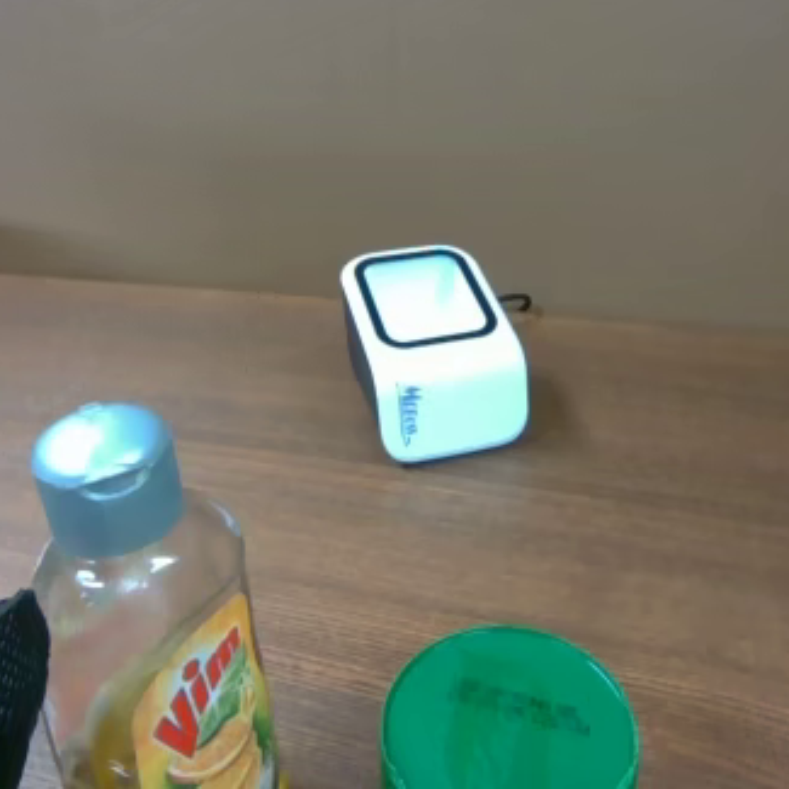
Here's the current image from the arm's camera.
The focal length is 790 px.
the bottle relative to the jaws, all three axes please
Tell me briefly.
Estimate: 67 millimeters to the left, 91 millimeters down and 65 millimeters forward.

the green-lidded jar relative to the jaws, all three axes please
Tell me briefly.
Estimate: 21 millimeters to the right, 99 millimeters down and 73 millimeters forward.

